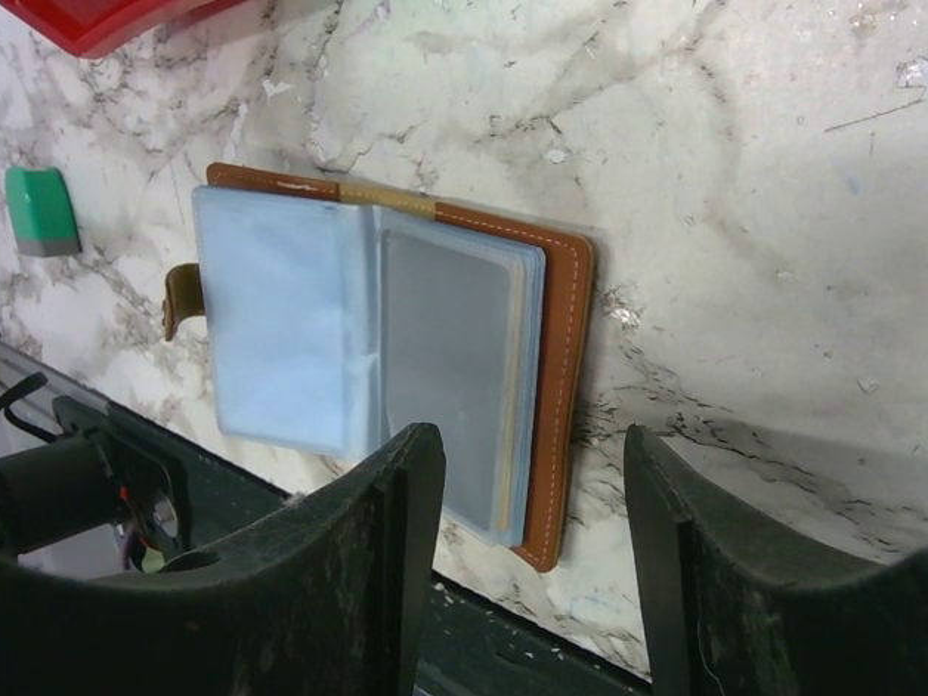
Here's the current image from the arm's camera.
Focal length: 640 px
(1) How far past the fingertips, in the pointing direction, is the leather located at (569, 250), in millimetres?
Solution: 44 mm
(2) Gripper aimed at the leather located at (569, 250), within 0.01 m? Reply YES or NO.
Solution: NO
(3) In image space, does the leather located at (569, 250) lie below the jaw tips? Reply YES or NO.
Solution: NO
